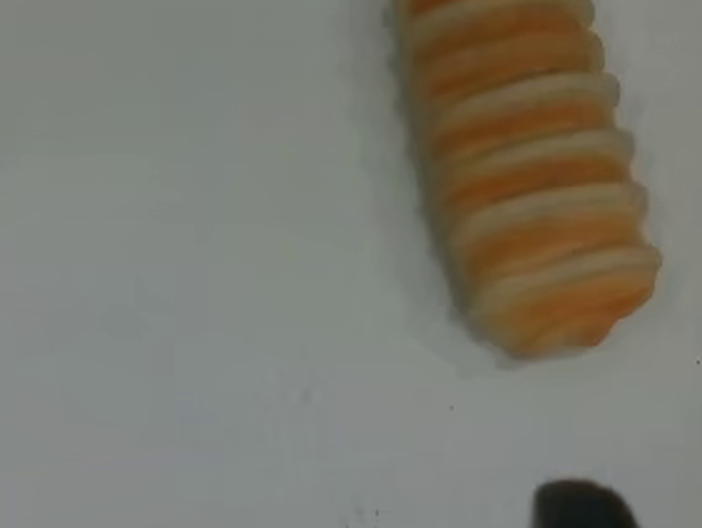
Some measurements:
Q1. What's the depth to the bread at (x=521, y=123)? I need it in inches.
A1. 18.1 inches

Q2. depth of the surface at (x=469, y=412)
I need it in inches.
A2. 18.5 inches

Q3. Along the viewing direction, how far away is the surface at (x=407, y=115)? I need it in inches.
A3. 19.6 inches

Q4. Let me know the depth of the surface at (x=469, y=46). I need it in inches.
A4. 18.4 inches

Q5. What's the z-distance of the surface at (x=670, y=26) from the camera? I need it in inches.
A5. 20.3 inches

